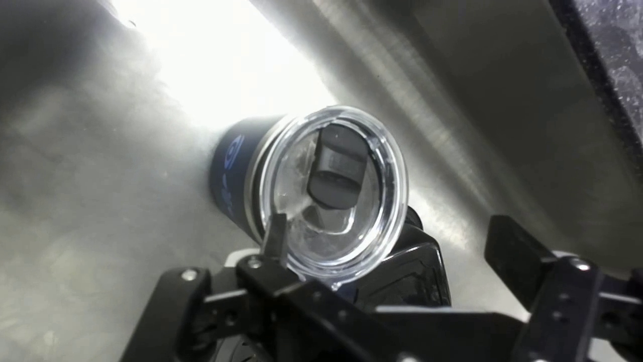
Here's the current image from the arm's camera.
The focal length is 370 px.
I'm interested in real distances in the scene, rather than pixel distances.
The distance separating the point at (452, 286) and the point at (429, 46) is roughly 0.238 m.
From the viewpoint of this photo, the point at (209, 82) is 0.248 m away.
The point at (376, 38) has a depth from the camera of 0.299 m.
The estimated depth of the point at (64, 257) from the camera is 0.223 m.
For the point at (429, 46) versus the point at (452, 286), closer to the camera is the point at (429, 46).
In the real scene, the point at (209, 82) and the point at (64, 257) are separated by 0.140 m, point to point.
